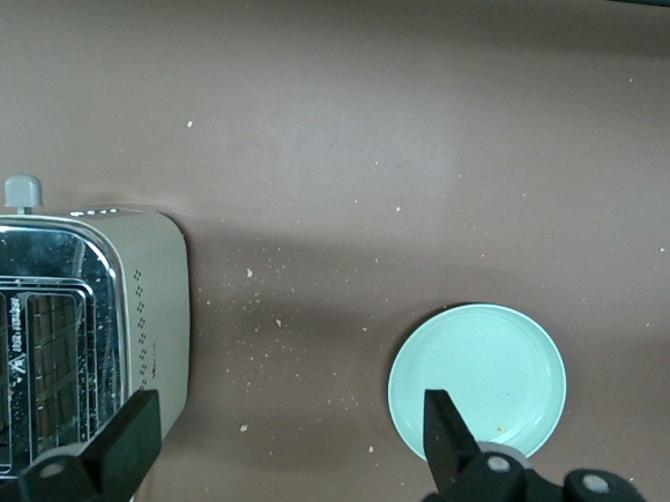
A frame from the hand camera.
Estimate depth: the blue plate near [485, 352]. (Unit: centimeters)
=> 50.9 cm
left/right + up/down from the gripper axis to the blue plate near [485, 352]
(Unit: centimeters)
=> right: 19.7 cm, then down: 10.8 cm
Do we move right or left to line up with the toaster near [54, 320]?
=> left
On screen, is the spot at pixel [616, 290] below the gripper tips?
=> no
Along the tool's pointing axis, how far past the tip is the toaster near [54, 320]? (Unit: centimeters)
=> 19.5 cm
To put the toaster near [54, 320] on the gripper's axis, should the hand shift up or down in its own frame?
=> down
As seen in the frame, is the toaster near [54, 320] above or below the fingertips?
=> above
